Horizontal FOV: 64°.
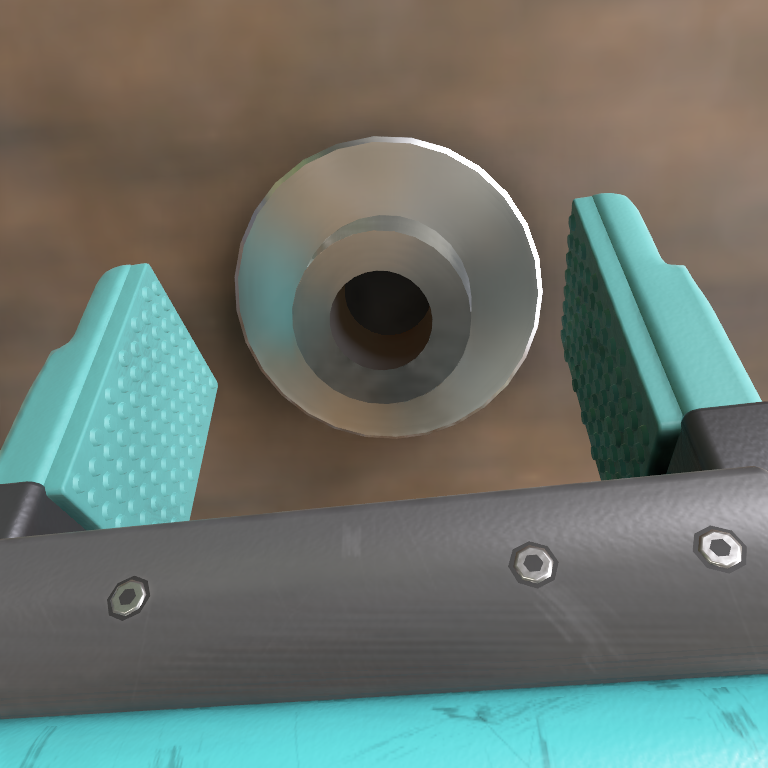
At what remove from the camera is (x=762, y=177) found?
15.1cm

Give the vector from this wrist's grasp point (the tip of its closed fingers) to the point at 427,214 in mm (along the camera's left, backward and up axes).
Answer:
(-14, -20, 24)

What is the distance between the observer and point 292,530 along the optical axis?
0.07 meters

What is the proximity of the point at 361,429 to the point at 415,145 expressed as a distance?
0.249ft

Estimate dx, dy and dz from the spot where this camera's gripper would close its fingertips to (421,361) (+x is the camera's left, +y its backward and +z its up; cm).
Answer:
(-1.2, -1.5, -1.2)

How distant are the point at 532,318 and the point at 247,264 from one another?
0.07m

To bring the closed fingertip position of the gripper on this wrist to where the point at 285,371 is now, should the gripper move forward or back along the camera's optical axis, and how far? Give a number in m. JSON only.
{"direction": "forward", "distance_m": 0.038}

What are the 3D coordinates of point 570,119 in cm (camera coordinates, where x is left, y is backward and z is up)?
(-4.5, -14.9, 6.4)

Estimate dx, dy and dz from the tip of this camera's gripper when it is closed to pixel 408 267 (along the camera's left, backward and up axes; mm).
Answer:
(-8, -7, 9)

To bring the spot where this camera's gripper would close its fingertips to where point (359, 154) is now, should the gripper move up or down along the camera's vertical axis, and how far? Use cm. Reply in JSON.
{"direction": "up", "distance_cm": 3.8}

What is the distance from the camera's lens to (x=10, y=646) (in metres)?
0.07

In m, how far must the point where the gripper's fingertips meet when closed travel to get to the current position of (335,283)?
0.01

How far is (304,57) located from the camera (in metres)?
0.15

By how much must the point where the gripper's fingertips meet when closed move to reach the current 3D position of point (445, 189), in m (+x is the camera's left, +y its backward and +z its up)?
(-0.018, -0.018, 0.030)

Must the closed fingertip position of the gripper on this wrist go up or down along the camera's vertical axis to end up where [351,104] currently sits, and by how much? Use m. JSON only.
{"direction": "up", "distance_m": 0.052}

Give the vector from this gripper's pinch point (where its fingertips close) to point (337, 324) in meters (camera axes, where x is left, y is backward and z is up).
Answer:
(0.009, -0.023, -0.002)

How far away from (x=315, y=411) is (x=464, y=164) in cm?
7.6

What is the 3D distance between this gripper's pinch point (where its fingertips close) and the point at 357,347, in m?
0.03

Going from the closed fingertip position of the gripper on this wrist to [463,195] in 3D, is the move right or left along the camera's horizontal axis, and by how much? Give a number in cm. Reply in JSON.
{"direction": "right", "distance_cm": 2.2}

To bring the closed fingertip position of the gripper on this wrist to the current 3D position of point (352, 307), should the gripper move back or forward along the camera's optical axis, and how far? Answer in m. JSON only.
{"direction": "forward", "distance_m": 0.040}
